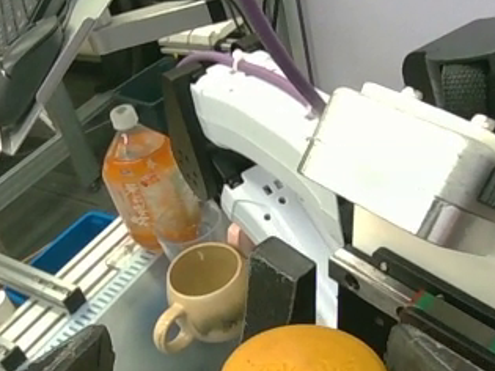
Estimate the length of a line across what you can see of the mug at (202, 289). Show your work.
Real size ~ 11.1 cm
Edge pixels: (197, 340), (207, 242)
Size in the image = sqrt((207 - 197)**2 + (340 - 242)**2) = 99 px
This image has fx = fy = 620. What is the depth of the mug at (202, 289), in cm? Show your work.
Distance = focal length * real size / size in the image = 620 * 11.1 / 99 = 69.5 cm
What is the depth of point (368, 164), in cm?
13.6
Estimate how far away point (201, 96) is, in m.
0.44
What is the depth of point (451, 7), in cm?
57.8
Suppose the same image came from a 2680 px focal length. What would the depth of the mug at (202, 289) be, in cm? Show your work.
Distance = focal length * real size / size in the image = 2680 * 11.1 / 99 = 300.5 cm
